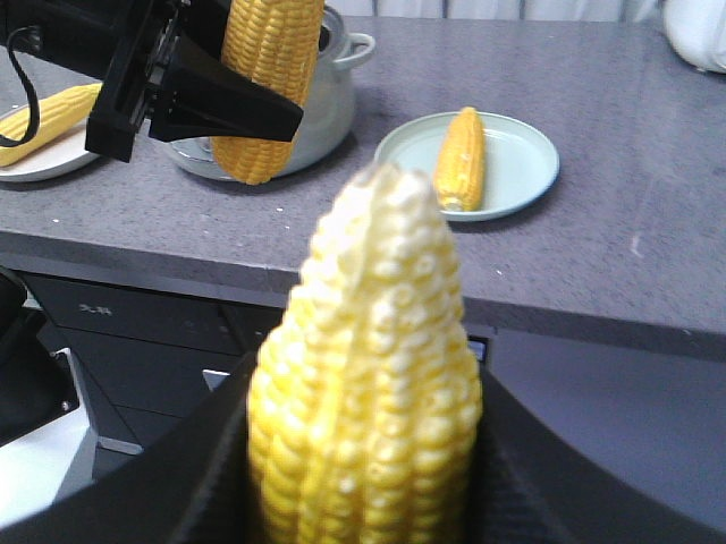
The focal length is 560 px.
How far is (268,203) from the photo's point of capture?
2.090ft

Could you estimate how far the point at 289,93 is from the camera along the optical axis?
0.299 meters

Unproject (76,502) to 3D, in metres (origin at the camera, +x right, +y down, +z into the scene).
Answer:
(-0.033, 0.029, 0.064)

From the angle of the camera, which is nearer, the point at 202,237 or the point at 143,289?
the point at 202,237

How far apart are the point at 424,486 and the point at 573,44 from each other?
3.031ft

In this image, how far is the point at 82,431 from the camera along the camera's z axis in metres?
0.524

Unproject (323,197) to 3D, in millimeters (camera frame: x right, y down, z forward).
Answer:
(-48, -65, 639)

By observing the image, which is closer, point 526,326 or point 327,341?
point 327,341

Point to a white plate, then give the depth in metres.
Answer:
[51,169], 0.692 metres

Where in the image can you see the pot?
(323, 113)

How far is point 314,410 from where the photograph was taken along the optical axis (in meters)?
0.081

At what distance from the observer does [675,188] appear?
604 mm

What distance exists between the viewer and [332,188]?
65.4 cm

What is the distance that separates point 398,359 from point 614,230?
1.771 feet

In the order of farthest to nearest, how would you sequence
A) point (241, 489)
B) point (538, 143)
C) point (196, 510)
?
point (538, 143) → point (241, 489) → point (196, 510)

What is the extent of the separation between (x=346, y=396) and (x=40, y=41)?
11.26 inches

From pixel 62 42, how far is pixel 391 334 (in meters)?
0.278

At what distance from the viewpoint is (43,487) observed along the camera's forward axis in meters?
0.479

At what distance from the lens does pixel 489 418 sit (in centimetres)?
9.1
